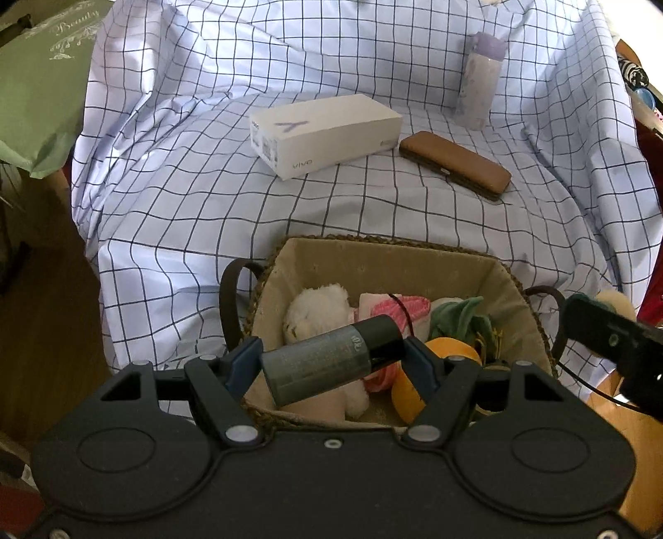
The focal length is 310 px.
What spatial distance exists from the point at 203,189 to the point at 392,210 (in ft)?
0.70

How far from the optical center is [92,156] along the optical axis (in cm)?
31.3

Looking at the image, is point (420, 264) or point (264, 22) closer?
point (420, 264)

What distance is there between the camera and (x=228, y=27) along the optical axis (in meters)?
0.41

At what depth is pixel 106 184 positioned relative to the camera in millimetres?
334

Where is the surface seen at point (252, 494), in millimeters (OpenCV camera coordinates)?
(-14, 39, 42)

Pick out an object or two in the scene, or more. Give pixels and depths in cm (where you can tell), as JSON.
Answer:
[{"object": "brown case", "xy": [456, 164], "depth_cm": 35.3}, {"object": "green soft toy", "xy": [460, 314], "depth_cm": 24.7}, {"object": "green bag", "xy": [37, 83]}, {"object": "grey-green cylindrical bottle", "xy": [323, 366], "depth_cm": 12.9}, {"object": "lilac-capped bottle", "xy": [476, 83], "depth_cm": 42.1}, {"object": "white plush toy", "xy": [319, 311], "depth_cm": 24.1}]

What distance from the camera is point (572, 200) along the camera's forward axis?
0.33m

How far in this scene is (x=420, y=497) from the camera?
4.2 cm

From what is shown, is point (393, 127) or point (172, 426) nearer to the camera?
point (172, 426)

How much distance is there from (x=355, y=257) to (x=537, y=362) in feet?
0.62

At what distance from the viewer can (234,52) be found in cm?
44.9

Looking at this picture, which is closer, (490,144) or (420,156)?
(420,156)

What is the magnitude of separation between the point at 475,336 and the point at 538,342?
59 mm

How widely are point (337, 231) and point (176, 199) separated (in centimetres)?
19.2

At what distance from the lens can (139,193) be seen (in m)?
0.33

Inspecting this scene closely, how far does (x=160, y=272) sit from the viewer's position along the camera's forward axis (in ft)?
0.96

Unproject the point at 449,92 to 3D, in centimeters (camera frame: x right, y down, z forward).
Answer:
(22.4, -34.5, 49.8)
